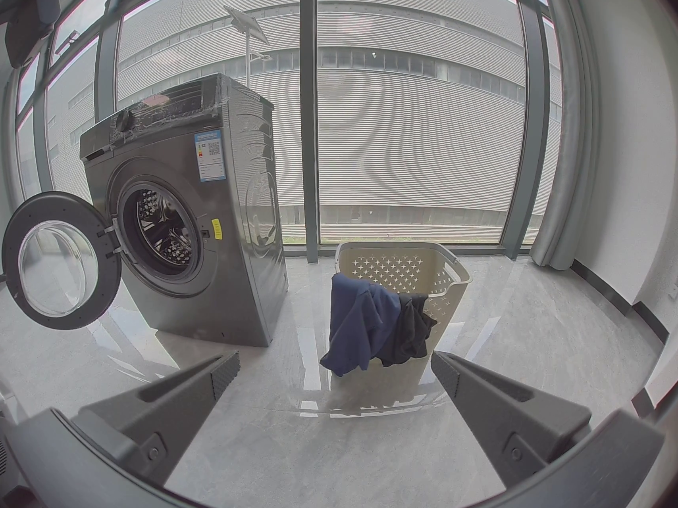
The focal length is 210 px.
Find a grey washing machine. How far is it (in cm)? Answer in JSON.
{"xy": [182, 170], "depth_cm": 40.4}
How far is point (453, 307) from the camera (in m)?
0.525
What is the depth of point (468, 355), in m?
0.630
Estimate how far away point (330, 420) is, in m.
0.479
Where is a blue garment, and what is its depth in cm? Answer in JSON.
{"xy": [365, 310], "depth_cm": 45.4}
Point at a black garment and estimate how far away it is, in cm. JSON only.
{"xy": [405, 344], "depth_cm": 47.4}
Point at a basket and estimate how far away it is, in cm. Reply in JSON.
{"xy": [410, 267], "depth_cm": 73.0}
